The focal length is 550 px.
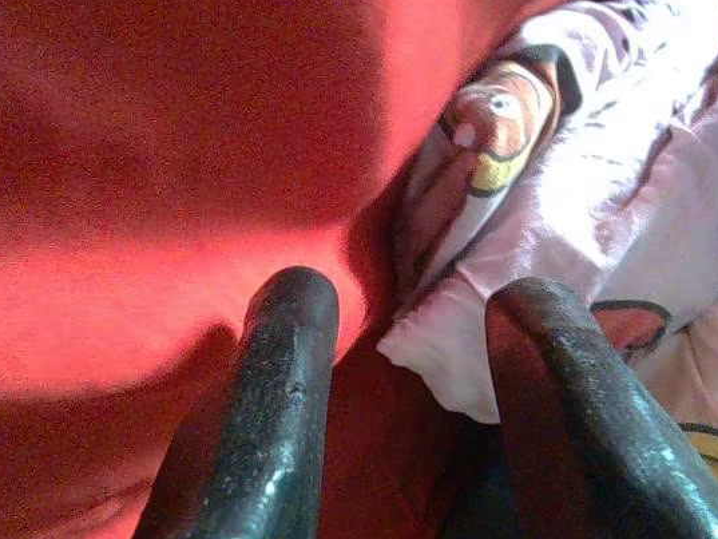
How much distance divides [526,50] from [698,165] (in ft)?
0.326

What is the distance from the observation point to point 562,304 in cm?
8.5

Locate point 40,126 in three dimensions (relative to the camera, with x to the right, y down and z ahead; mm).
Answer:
(-47, -21, 80)

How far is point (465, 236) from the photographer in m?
0.224

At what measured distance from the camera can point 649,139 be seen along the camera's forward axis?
0.827 feet

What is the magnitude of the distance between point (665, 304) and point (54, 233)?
0.241 m

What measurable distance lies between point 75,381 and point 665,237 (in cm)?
23.5

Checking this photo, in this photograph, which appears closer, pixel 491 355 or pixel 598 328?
pixel 598 328

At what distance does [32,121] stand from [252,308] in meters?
0.043

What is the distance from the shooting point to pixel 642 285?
234mm

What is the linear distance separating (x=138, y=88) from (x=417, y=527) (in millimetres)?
513

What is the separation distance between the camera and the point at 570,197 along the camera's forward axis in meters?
0.230

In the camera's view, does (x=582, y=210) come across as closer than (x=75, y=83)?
No

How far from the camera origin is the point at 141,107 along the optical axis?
8.8 centimetres

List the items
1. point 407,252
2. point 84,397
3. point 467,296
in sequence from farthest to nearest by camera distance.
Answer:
point 407,252
point 467,296
point 84,397

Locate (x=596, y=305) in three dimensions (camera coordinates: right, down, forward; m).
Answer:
(0.104, 0.016, 0.232)

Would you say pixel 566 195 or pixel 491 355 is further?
pixel 566 195

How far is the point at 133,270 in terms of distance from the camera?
10.5cm

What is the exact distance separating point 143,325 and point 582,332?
8.2cm

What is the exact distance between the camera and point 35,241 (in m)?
0.090

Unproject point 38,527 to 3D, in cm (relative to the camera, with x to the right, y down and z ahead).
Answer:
(-7.3, 5.9, 12.2)

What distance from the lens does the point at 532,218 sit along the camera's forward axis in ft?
0.733

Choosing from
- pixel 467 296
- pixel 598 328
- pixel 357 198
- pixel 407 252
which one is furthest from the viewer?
pixel 407 252
